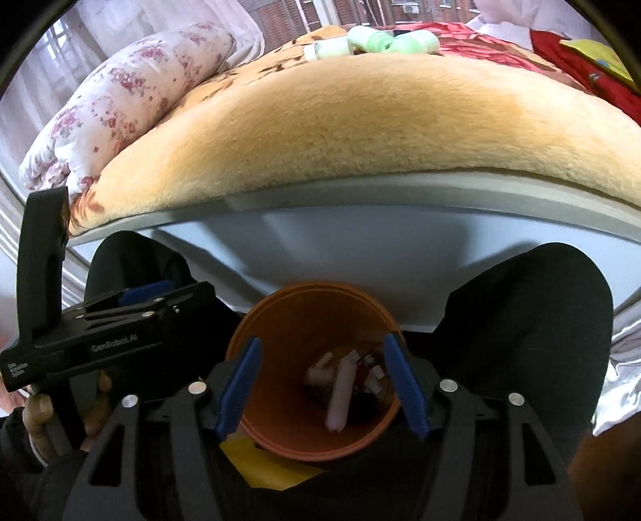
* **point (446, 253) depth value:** 21.5 centimeters
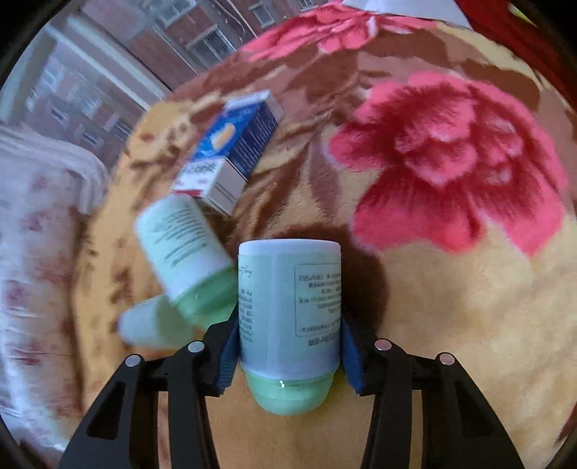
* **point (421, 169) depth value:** 11.1 centimeters
